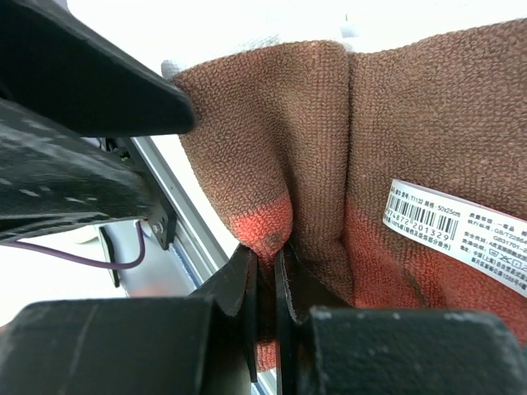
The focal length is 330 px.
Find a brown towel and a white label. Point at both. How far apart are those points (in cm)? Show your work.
Brown towel: pixel (248, 132), depth ≈ 11.3 cm
White label: pixel (457, 234), depth ≈ 9.2 cm
Offset in the image plane ≈ 7.0 cm
Depth offset = 11.3 - 9.2 = 2.1 cm
Distance = √(offset in the image plane² + depth offset²) = √(7.0² + 2.1²) = 7.3 cm
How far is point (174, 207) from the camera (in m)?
0.333
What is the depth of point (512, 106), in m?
0.081
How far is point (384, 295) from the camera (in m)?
0.128
